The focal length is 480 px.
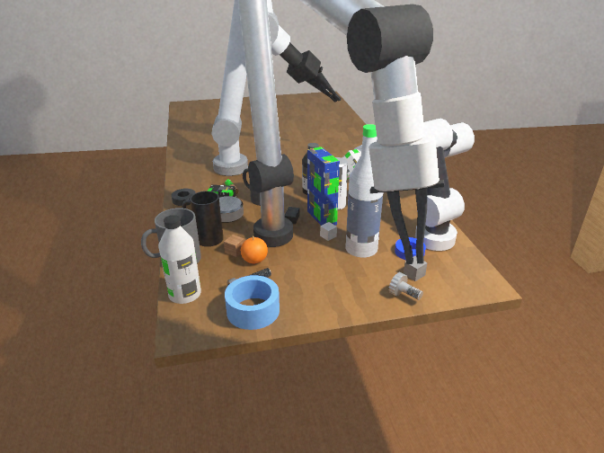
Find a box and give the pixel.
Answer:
[323,185]

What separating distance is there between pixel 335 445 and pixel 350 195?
0.96 m

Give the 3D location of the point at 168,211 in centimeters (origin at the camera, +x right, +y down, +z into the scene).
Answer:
(-29.7, -3.3, 107.9)

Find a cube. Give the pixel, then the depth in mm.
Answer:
(415,270), 1019 mm

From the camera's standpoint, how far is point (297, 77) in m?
1.30

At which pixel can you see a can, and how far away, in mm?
[231, 208], 1227 mm

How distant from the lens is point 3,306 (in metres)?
2.17

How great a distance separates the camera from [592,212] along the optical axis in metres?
2.26

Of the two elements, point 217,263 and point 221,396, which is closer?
point 217,263

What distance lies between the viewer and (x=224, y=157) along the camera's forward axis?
1450 millimetres

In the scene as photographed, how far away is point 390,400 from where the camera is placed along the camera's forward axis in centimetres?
173.3

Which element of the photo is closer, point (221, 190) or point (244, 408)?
point (221, 190)

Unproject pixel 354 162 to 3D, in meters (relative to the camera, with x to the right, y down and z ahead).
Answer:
(0.142, -0.174, 1.302)

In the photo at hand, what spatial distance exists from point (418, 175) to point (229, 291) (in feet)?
1.53

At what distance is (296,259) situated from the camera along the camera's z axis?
1.10 meters

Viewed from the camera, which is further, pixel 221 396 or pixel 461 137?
pixel 221 396

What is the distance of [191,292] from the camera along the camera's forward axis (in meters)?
0.97

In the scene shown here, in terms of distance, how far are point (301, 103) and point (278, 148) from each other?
104.0 centimetres

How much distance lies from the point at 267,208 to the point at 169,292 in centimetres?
28.8

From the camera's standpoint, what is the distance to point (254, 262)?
1069 millimetres
